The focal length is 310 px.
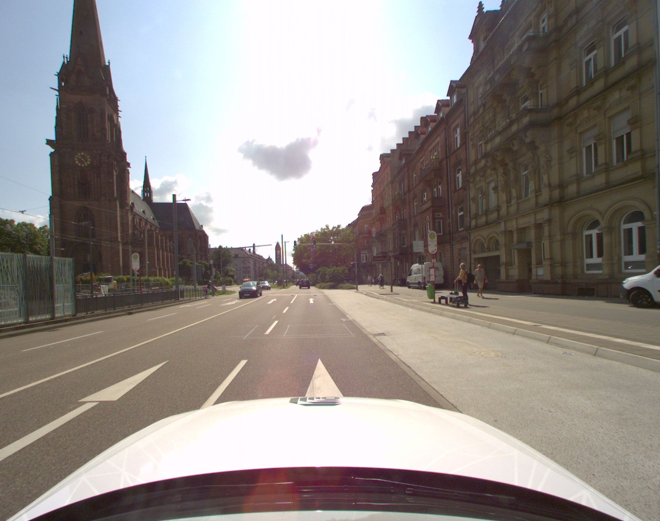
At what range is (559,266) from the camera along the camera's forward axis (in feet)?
55.7

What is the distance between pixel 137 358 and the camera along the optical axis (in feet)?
19.0

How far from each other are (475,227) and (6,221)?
97569 mm

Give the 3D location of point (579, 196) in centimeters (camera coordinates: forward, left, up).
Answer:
(1591, -1192, 296)

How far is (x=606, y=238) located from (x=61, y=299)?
24.4 metres

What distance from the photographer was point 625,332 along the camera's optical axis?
21.4 ft

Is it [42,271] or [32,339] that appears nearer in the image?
[32,339]

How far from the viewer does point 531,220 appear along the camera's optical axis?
19.0 m

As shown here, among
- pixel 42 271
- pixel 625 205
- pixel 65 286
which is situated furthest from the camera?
pixel 625 205

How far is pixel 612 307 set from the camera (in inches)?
435

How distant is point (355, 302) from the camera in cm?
1950

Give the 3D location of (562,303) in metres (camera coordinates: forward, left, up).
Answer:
(12.74, -9.13, -1.73)

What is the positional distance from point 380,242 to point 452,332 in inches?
1911

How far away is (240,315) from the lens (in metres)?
13.4

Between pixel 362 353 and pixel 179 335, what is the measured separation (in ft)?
18.6

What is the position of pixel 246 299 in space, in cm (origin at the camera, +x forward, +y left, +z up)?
(2543, 719, -330)

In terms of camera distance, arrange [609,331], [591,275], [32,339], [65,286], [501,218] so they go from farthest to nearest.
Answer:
[501,218]
[591,275]
[65,286]
[32,339]
[609,331]

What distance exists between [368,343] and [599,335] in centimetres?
445

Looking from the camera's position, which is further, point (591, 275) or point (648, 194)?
point (591, 275)

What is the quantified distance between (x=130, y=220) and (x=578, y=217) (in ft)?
289

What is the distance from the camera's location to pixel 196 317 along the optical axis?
13.4 metres

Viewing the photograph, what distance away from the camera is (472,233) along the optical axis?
25927 mm

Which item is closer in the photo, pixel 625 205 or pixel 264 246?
pixel 625 205
